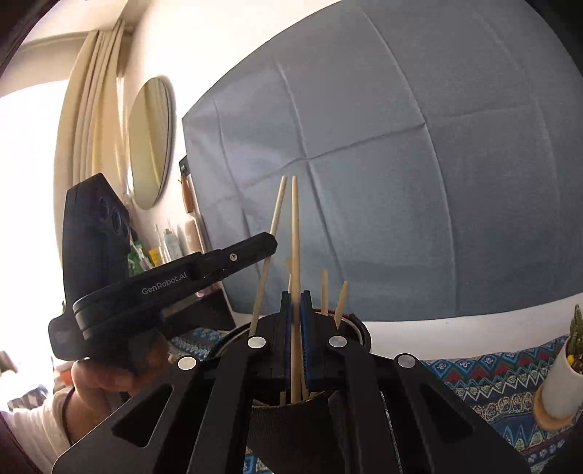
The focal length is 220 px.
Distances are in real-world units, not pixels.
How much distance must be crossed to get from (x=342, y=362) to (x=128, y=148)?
137.4 cm

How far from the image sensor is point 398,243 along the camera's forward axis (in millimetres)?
319

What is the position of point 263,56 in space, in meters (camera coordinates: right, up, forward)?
(-0.058, 0.401, 0.357)

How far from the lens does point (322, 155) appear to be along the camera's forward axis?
1.163 feet

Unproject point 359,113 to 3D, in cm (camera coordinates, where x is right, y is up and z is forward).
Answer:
(10.8, 20.2, 29.7)

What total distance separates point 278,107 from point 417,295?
42.1cm

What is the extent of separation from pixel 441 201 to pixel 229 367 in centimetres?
32.4

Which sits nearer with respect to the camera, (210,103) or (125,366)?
(125,366)

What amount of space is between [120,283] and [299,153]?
35.8cm

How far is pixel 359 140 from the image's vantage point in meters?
0.31

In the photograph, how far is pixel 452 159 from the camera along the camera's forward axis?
237 millimetres

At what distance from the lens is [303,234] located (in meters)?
0.42

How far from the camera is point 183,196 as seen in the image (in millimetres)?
609

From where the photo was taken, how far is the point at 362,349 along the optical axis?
7.3 centimetres

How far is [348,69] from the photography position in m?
0.28

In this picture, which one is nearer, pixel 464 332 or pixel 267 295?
pixel 464 332

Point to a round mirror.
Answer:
(151, 142)

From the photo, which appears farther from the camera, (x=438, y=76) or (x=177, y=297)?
(x=438, y=76)
